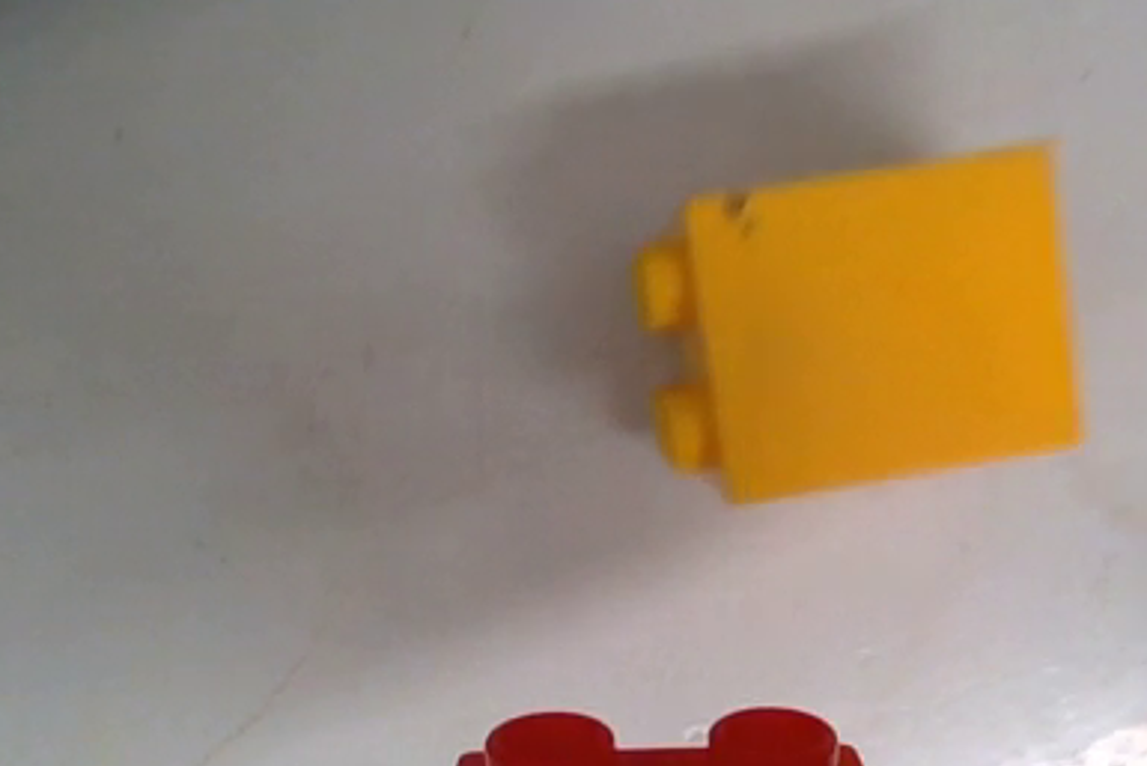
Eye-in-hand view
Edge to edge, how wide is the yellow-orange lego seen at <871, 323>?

40 millimetres

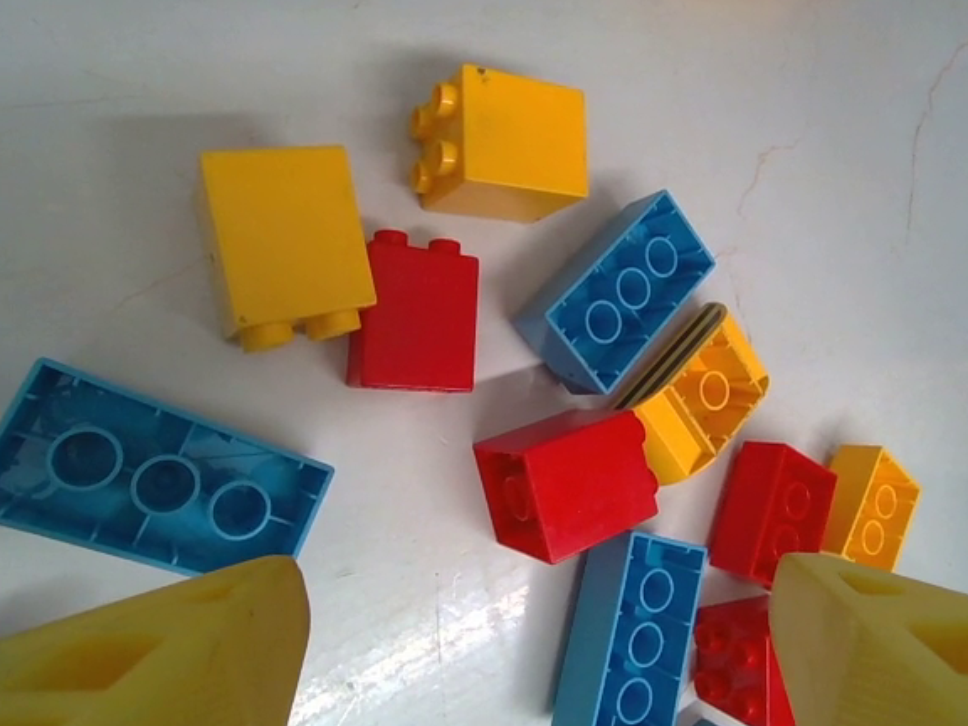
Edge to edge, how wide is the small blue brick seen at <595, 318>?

35 millimetres

